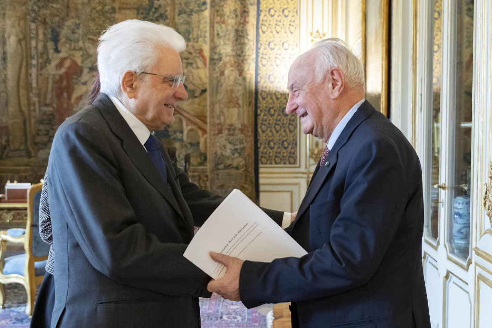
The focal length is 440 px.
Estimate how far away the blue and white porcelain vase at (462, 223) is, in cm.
285.7
